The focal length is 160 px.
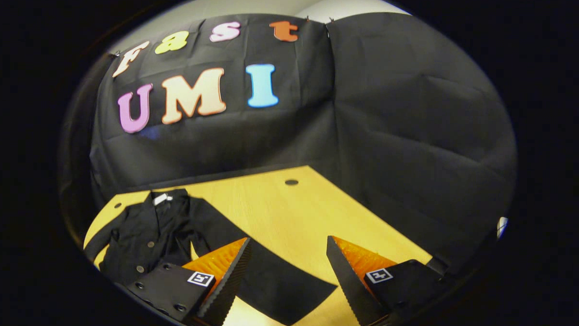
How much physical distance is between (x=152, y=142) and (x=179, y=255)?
81.5cm

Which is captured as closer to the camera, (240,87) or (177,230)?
(177,230)

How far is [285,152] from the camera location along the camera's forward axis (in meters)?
0.95

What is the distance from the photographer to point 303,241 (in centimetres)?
26.9

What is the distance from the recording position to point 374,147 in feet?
2.55

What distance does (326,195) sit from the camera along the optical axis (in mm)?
433

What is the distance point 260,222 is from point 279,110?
748 mm

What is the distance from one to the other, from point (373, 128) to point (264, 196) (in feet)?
2.28

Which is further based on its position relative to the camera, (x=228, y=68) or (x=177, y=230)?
(x=228, y=68)

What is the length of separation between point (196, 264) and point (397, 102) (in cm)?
89.0

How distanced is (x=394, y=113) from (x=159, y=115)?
4.101 ft

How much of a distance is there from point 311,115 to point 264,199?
0.73 metres

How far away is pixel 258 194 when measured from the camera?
18.01 inches

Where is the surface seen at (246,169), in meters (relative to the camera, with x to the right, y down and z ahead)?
(-0.252, 0.035, 0.918)

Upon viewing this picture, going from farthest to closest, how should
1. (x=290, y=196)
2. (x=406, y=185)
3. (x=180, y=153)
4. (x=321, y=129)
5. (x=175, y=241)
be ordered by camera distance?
(x=321, y=129) > (x=180, y=153) > (x=406, y=185) > (x=290, y=196) > (x=175, y=241)

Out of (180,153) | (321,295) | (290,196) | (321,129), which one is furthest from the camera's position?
(321,129)

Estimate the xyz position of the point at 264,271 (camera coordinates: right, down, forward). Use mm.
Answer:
(-40, 202, 202)

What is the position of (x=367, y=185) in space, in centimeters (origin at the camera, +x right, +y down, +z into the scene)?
(45.8, 13.9, 84.7)

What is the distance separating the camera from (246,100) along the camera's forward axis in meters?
0.81

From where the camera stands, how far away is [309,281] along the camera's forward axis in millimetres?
181

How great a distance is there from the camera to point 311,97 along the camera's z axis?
928 millimetres

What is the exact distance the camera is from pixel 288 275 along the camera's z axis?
195 mm

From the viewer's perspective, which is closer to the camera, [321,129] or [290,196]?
[290,196]
